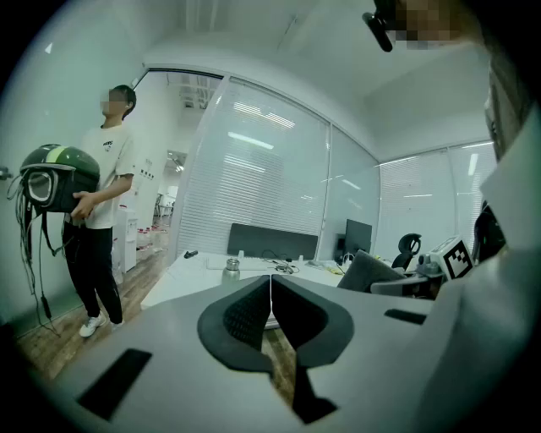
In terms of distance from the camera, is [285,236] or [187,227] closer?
[187,227]

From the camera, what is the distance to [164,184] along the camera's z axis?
270.0 centimetres

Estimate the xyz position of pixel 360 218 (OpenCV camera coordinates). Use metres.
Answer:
(1.233, 0.042, 1.523)

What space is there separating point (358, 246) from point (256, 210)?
122.9 centimetres

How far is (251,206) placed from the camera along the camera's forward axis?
991mm

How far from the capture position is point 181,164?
9.231ft

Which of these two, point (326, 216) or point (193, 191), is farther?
point (326, 216)

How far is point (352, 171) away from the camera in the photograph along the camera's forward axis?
145.5 centimetres

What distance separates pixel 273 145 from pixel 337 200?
2.988 feet

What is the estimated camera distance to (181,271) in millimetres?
513

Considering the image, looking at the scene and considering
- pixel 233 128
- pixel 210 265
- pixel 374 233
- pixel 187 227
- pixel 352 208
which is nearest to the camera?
pixel 210 265

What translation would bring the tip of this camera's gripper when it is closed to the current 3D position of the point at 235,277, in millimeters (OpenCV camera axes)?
(-145, 195, 359)

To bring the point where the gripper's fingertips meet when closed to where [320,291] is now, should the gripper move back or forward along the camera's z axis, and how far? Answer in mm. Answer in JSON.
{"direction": "back", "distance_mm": 36}

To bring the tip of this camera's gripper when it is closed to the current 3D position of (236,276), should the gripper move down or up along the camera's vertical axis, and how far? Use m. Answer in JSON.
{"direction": "down", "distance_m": 0.189}

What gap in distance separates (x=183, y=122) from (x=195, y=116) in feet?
1.13

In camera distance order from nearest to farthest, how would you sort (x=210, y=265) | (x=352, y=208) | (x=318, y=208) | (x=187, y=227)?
(x=210, y=265)
(x=187, y=227)
(x=318, y=208)
(x=352, y=208)

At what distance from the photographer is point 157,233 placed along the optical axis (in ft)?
8.20

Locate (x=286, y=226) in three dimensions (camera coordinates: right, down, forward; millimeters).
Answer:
(143, 94, 1104)

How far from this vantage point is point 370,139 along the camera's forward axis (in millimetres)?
1588

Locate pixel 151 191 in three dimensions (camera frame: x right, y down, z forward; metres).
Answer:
(-2.668, -0.544, 2.253)

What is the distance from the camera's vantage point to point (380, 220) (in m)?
1.71

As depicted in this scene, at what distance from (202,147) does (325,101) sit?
1650 mm

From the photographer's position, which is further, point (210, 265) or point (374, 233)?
point (374, 233)

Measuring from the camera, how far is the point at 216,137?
2.868ft

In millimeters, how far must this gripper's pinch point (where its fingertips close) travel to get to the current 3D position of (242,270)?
683

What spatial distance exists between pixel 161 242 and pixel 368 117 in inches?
199.15

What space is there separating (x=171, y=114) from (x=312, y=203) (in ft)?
11.64
